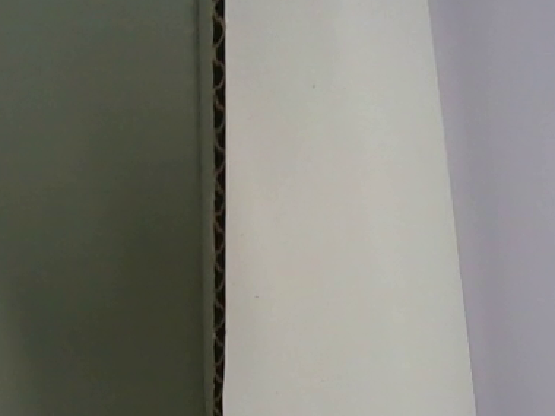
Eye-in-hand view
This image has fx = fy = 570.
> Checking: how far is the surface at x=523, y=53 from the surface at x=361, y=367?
24.0 centimeters
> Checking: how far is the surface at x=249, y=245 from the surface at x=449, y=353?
24.0 centimeters
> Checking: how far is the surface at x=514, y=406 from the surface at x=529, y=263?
12.1 centimeters
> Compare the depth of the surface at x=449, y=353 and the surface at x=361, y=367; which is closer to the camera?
the surface at x=361, y=367
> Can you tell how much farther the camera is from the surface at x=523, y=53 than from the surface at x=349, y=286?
8.9 centimeters
